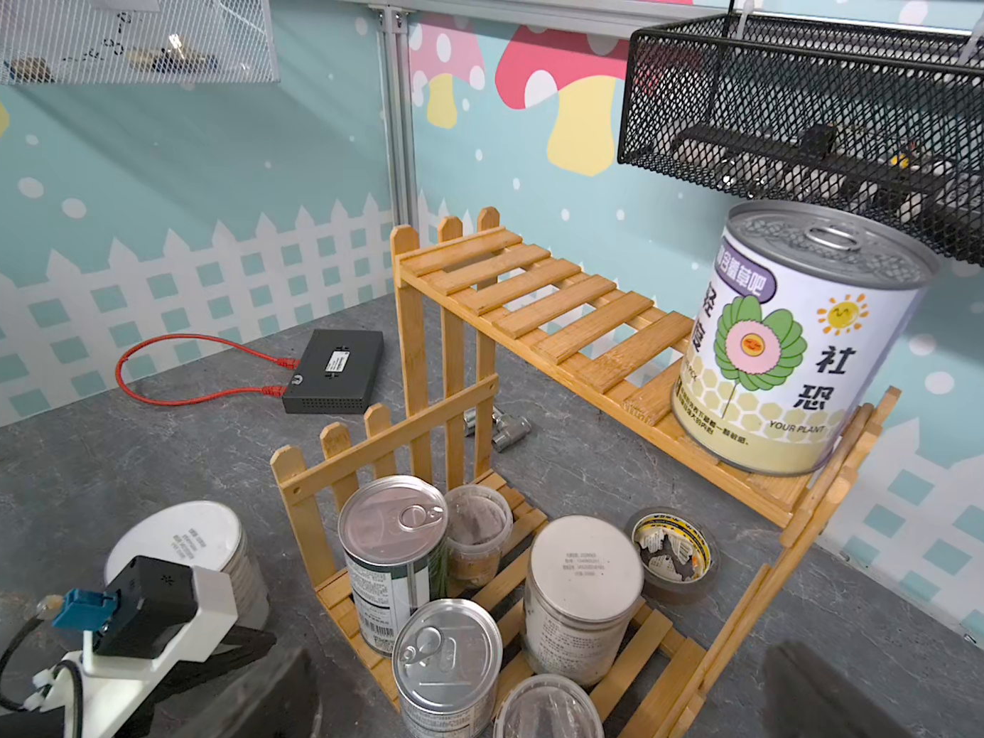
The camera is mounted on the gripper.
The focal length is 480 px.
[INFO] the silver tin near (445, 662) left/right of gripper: left
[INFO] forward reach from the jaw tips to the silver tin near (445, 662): 16.3 cm
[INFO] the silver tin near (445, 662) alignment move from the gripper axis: left 6.6 cm / down 20.6 cm
